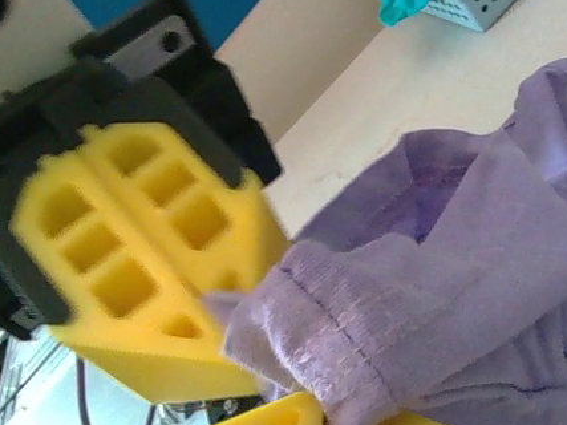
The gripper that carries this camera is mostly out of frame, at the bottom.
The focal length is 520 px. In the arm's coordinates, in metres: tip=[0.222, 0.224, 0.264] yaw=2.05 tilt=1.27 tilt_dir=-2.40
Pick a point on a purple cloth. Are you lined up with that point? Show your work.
Purple cloth: at (537, 283)
Where the gripper would land if lowered straight down: (334, 416)
Offset right in the image ≈ 0.037 m
Offset up in the image ≈ 0.022 m
Image right, in the arm's axes = (cos(yaw), sin(yaw)) = (cos(2.05), sin(2.05)) = (-0.461, 0.887)
Image up, in the arm's axes = (-sin(yaw), cos(yaw)) = (-0.887, -0.461)
Move = offset right · image right + offset up · image up = 0.037 · (-0.461, 0.887) + 0.022 · (-0.887, -0.461) = (-0.037, 0.023) m
Target = tip + move = (0.222, 0.224) + (-0.037, 0.023) = (0.185, 0.247) m
Length of the move = √((-0.037)² + 0.023²) = 0.044 m
Lined up (within 0.02 m)? 0.044 ≥ 0.02, so no
